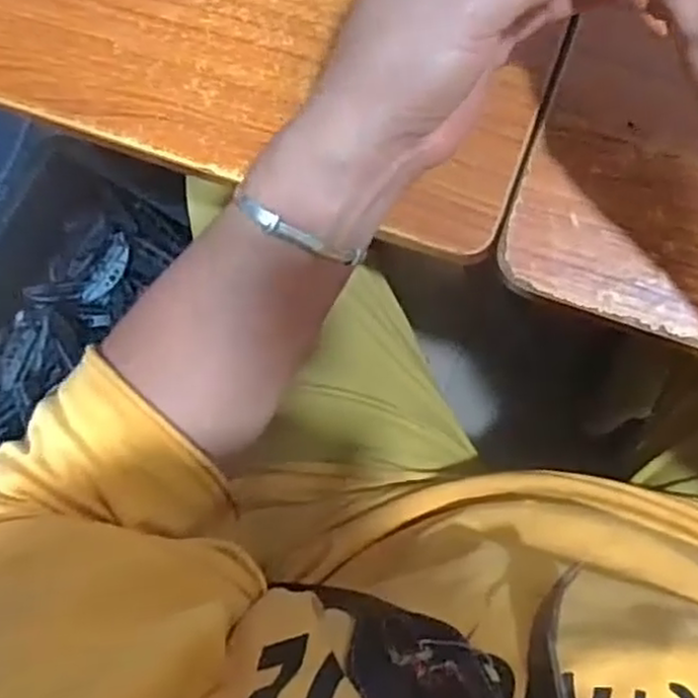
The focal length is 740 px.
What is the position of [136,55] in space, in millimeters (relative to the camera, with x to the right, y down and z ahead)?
(-113, -160, 405)

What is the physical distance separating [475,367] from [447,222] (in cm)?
61.4

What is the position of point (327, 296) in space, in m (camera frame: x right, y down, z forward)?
(-0.008, -0.024, 0.328)

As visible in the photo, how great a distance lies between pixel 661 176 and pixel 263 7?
8.90 inches

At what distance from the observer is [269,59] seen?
1.282 ft

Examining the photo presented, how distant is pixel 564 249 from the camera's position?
1.159 ft

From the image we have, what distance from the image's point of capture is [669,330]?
342 millimetres

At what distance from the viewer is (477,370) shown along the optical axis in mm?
966

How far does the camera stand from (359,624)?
0.282m

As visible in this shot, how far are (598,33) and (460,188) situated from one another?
0.334 ft

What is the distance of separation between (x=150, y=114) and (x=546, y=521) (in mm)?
301

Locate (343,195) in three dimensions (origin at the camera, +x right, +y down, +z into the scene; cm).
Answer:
(0.0, -6.0, 28.0)

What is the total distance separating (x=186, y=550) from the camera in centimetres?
30.9

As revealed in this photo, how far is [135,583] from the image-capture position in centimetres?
27.2

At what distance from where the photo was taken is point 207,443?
0.313 meters

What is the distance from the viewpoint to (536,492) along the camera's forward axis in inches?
16.57

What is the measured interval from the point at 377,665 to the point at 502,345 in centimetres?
72.0
